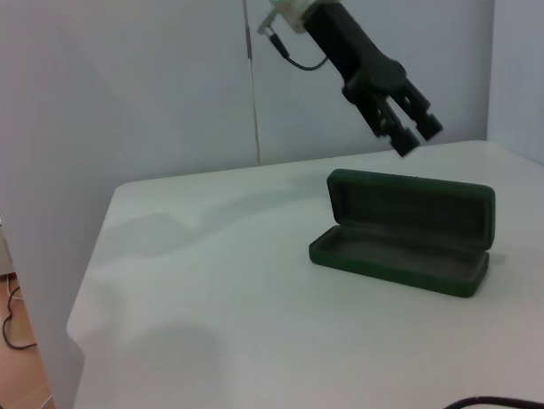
<question>So how far away from us is the light wall @ (x=126, y=86) in this picture in cm? Reply in plain English.</question>
<answer>It's about 75.0 cm away.</answer>
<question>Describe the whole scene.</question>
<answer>An open dark green case with a dark interior sits on a white table surrounded by pale walls. A black robotic gripper with a cable reaches down from the top of the picture. Soft shadows fall across the table, and a bit of brown floor with a cable shows at the lower left.</answer>
<question>How much further from the lens than the spot at pixel (x=53, y=45) is the spot at pixel (x=12, y=354) in cm? Reply in plain English.</question>
<answer>Just about 96.7 cm.</answer>
<question>How far away does the spot at pixel (x=488, y=132) sit from the point where this was shot in cm? Reply in plain English.</question>
<answer>Depth: 86.1 cm.</answer>
<question>How far is the spot at pixel (x=392, y=160) from where the picture was taken in cm? Reply in plain English.</question>
<answer>About 81.6 cm from the camera.</answer>
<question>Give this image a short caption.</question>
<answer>Robot gripper above an open green case</answer>
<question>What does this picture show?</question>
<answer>A black robotic gripper is held above an open, empty green case on a white table.</answer>
